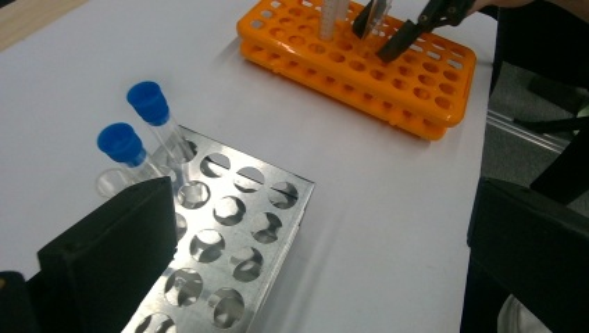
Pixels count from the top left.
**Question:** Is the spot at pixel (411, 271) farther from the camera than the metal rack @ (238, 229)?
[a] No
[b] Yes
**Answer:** b

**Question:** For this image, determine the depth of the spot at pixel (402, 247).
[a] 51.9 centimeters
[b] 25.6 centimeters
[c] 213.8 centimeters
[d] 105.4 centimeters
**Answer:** b

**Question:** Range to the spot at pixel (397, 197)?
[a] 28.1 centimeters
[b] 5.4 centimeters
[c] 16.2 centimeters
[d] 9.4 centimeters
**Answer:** a

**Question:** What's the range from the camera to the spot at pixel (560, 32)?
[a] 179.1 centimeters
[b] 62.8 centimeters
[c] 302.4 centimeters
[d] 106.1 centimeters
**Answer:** d

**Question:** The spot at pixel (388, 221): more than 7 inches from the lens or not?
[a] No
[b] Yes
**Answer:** b

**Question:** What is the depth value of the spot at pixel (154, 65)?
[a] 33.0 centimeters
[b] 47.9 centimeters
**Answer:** a

